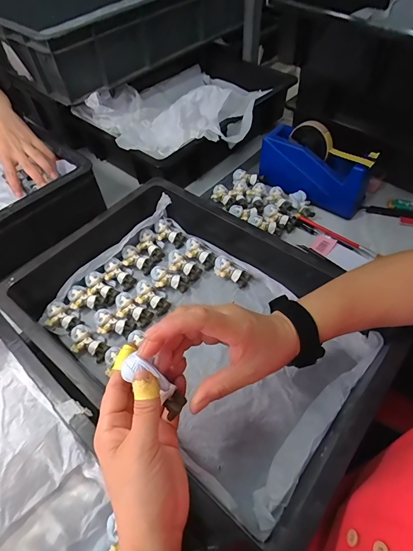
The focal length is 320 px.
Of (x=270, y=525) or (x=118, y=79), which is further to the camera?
(x=118, y=79)

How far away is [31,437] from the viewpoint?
0.328m

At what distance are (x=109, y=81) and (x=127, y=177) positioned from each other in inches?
7.61

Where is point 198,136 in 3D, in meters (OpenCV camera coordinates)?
(-0.015, -0.266, 0.621)

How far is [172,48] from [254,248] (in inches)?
21.96

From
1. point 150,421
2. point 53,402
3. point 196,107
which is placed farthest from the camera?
point 196,107

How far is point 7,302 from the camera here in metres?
0.415

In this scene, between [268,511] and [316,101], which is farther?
[316,101]

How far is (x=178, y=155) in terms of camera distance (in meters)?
0.637

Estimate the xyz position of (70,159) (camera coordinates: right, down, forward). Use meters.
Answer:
(-0.231, -0.197, 0.557)

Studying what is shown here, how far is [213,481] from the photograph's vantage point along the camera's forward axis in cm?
33.4

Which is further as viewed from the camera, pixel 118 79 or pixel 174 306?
pixel 118 79

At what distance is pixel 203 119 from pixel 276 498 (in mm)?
674

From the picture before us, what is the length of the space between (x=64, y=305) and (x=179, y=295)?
17.4 centimetres

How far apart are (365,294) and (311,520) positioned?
0.210 meters

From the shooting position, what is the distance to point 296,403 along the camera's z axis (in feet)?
1.313

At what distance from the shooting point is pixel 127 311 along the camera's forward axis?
0.478m

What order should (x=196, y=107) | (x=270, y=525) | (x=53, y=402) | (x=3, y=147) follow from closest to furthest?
1. (x=270, y=525)
2. (x=53, y=402)
3. (x=3, y=147)
4. (x=196, y=107)

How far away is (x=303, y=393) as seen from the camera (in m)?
0.406

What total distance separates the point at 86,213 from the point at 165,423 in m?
0.443

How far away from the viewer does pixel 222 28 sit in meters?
0.799

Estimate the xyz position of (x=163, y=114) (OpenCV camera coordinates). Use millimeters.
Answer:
(-92, -347, 706)

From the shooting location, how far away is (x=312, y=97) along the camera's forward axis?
601 mm
